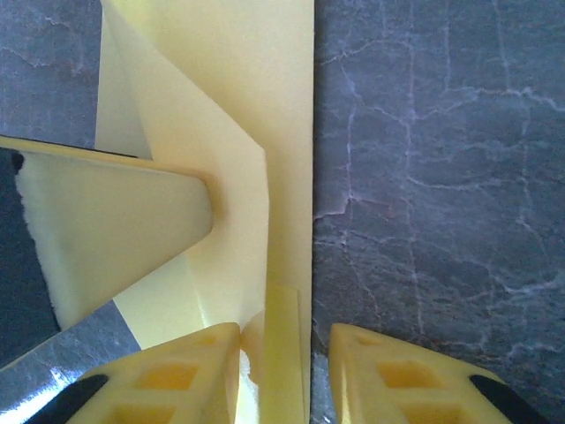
distance the paper at (x=246, y=89) to the surface at (x=292, y=133):
1.9 centimeters
camera range to the paper at (x=246, y=89):
9.7 centimeters
real distance the surface at (x=259, y=295) to the surface at (x=310, y=83):
6.0 centimeters
camera-nearest of the surface at (x=292, y=133) and the surface at (x=94, y=385):
The surface at (x=94, y=385)
the surface at (x=513, y=120) range from camera:
6.7 centimeters
camera-to-surface at (x=518, y=81) distance:
6.6 centimeters
